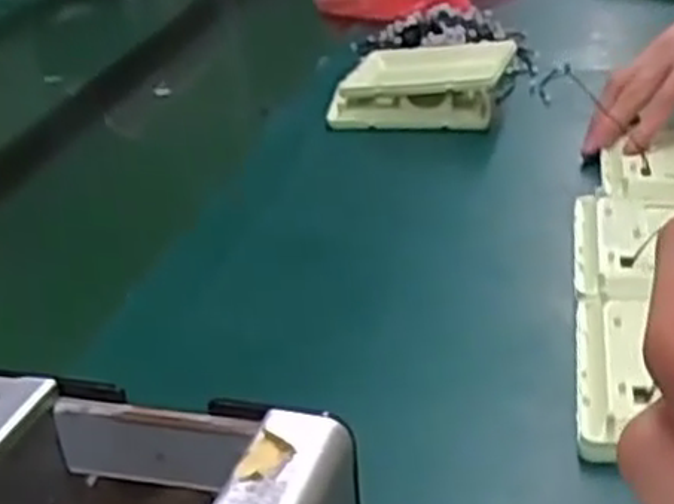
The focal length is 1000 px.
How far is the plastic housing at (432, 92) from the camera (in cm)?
85.7
